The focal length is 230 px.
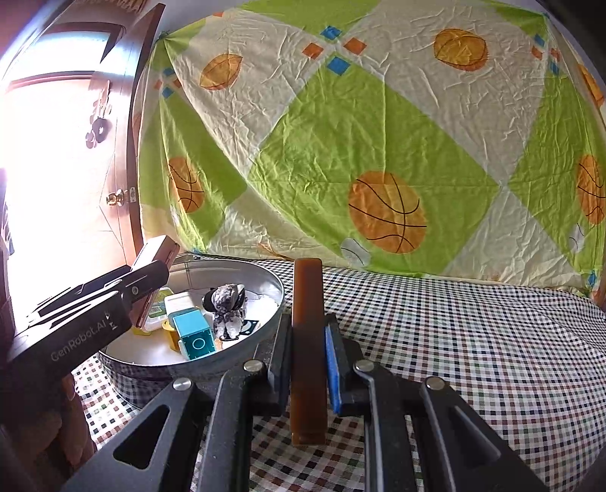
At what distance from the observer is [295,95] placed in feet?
1.278

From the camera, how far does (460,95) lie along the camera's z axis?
0.918ft

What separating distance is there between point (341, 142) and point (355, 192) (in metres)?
0.102

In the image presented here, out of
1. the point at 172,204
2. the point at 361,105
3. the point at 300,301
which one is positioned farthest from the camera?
the point at 172,204

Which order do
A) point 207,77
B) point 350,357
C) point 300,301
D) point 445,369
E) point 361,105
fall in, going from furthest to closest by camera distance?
1. point 207,77
2. point 361,105
3. point 445,369
4. point 300,301
5. point 350,357

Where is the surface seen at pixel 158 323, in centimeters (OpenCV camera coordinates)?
(-18.8, 8.0, 24.7)

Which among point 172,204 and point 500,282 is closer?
point 500,282

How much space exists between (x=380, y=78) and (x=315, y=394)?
1.606 ft

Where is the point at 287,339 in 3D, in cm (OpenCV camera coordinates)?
(-0.8, 3.5, 9.9)

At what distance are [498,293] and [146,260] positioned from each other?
0.550 meters

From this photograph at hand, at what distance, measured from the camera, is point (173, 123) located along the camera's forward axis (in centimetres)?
50.7

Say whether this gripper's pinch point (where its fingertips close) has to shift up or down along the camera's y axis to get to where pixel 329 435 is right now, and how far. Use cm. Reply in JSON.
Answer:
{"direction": "down", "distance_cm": 10.6}

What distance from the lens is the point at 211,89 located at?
1.441 ft

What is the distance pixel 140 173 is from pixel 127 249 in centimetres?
31.4

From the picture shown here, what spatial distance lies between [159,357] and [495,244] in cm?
59.1

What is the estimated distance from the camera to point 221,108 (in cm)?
45.1

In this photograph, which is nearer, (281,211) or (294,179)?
(294,179)

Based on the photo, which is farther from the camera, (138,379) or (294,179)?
(294,179)

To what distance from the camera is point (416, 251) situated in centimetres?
42.5

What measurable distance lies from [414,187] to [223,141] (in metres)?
0.438

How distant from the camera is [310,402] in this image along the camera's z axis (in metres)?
0.087

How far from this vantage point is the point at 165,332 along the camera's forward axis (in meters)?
0.232

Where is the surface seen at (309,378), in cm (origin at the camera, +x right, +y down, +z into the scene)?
(0.2, 5.2, 9.3)

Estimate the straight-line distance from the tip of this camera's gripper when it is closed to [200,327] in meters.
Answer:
0.126

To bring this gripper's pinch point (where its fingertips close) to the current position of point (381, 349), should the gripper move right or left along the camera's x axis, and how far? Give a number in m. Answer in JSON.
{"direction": "right", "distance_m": 0.090}

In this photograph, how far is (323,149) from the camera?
0.412 meters

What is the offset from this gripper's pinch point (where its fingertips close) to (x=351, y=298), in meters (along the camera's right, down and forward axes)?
(0.076, 0.027, 0.251)
